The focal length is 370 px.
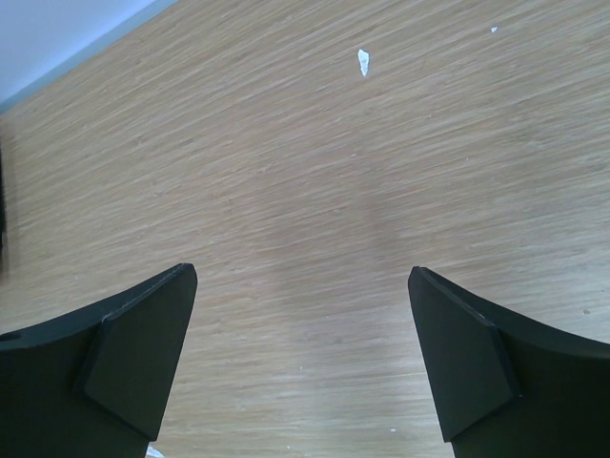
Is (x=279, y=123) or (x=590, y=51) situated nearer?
(x=590, y=51)

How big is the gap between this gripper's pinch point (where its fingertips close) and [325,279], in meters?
0.225

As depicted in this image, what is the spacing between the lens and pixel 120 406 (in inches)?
3.61

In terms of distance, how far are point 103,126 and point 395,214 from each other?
435 millimetres

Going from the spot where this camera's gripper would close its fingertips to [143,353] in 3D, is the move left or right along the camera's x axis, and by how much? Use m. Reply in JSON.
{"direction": "left", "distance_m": 0.043}

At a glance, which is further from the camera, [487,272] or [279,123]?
[279,123]

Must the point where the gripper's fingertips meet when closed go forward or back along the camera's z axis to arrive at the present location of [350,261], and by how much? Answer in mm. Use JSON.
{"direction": "forward", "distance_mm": 213}

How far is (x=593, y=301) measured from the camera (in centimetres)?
28.0

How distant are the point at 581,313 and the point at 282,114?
32.7cm

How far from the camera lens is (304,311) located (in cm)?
37.8

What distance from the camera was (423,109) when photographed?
0.343m

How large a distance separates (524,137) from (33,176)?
679 mm

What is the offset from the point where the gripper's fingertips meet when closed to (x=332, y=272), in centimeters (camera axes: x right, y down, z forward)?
(2.8, 2.5, 21.9)

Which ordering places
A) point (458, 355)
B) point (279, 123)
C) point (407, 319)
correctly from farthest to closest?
point (279, 123) → point (407, 319) → point (458, 355)

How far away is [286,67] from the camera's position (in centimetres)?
40.8

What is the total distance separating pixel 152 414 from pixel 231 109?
38.1 cm

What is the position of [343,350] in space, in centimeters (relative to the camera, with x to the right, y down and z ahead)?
(3.6, 11.7, 35.9)

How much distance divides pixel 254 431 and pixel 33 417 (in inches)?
14.73

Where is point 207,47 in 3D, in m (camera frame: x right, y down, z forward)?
(-0.122, -0.224, 0.458)

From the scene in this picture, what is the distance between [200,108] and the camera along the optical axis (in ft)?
1.494

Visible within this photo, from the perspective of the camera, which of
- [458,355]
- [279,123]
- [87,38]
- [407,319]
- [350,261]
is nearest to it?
[458,355]

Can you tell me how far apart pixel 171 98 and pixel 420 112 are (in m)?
0.315

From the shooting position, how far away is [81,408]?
0.076 meters

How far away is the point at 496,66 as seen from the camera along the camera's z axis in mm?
319

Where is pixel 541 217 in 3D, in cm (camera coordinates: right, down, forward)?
(18.9, -0.9, 29.7)

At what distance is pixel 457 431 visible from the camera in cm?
10.2

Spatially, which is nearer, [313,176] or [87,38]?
[313,176]
